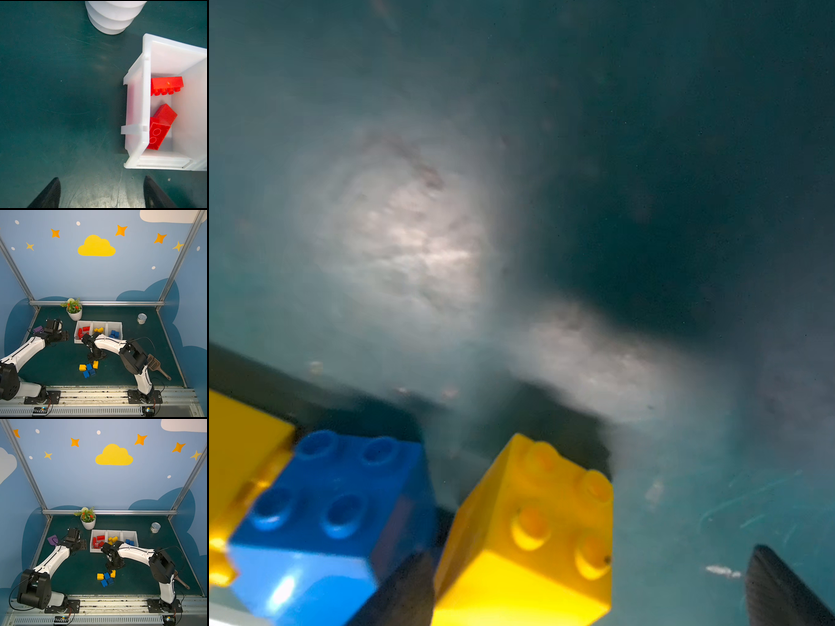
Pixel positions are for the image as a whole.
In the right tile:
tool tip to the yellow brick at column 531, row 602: 0.01 m
